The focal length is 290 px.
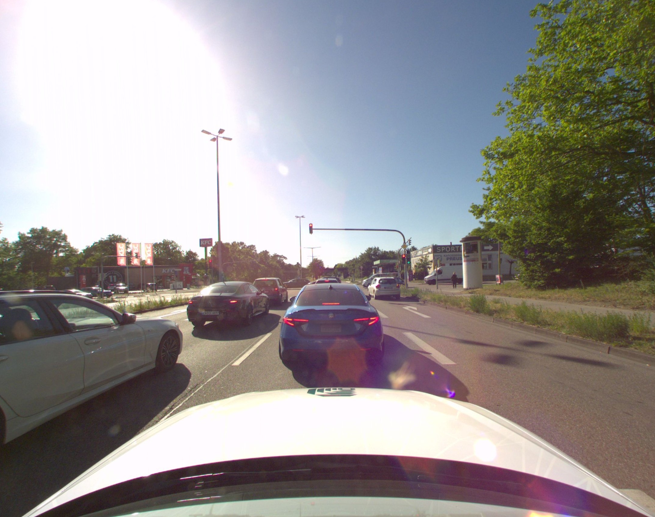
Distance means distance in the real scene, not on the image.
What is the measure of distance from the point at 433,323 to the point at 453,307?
421 centimetres

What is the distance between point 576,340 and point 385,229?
19014 mm

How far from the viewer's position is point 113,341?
3640mm

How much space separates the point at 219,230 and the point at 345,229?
1117cm

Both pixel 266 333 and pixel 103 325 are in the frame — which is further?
pixel 266 333

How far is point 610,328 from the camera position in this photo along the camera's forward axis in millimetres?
6106

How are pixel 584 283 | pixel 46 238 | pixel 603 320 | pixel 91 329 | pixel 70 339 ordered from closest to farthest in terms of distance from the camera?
pixel 70 339
pixel 91 329
pixel 603 320
pixel 584 283
pixel 46 238

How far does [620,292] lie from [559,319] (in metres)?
5.32

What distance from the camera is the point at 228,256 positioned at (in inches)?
2848

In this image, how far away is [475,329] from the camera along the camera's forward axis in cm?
821

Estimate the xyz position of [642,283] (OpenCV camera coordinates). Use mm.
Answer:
(11395, 914, 10597)

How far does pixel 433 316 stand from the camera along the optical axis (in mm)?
11051

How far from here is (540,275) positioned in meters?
15.0

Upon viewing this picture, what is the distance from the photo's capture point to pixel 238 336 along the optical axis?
304 inches

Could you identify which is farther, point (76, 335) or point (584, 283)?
point (584, 283)

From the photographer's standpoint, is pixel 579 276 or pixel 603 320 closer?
pixel 603 320

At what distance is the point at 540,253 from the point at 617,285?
11.3 feet

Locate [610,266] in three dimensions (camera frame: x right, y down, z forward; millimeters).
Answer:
(12500, 363, 12958)

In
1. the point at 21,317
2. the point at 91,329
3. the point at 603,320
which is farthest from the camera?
the point at 603,320

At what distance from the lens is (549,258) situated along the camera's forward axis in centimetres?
1431

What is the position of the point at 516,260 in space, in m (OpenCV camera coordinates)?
(11.02, 0.15, 17.14)

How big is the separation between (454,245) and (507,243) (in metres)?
41.4

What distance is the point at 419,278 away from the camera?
54.4m
